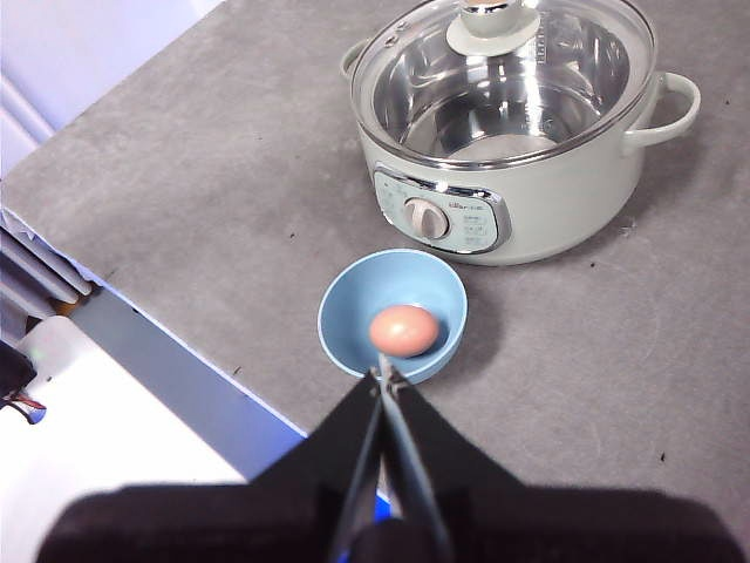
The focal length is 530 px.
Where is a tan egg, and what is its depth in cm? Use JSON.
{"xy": [404, 331], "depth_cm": 42.1}
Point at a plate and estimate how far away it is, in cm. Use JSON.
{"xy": [352, 317], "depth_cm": 45.0}
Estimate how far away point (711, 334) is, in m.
0.400
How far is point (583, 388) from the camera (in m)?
0.400
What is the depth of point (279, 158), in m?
0.634
